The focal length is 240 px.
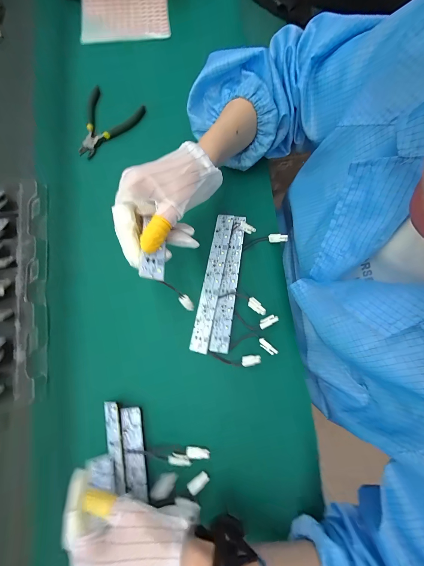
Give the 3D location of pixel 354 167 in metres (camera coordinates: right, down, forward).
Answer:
(0.122, -0.099, 0.210)

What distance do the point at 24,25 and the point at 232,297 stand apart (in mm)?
606

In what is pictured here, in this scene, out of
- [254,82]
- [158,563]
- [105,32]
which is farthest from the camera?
[105,32]

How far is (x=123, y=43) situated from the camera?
42.3 centimetres

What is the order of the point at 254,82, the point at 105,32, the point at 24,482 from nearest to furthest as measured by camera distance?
1. the point at 254,82
2. the point at 24,482
3. the point at 105,32

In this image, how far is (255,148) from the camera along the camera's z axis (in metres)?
0.34

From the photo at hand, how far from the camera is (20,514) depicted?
324mm

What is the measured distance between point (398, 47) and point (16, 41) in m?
0.62

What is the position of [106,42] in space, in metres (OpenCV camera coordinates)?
(-0.182, -0.417, 0.423)

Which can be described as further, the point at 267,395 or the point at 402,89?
the point at 267,395

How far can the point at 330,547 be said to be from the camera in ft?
0.76

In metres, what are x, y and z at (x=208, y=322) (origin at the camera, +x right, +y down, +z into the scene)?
(-0.005, 0.053, 0.328)

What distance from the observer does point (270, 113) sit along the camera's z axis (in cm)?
30.7

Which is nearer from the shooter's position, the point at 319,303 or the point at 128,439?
the point at 319,303

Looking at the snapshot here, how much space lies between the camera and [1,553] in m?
0.29

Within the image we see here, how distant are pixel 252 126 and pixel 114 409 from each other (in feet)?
1.32

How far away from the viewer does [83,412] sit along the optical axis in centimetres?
43.8

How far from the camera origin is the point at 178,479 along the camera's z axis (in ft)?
0.99

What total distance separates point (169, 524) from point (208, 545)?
0.144 feet

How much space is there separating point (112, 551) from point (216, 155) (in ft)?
1.37

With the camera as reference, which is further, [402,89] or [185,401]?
[185,401]

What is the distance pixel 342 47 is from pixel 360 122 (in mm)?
94

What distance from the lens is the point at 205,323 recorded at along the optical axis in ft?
1.08
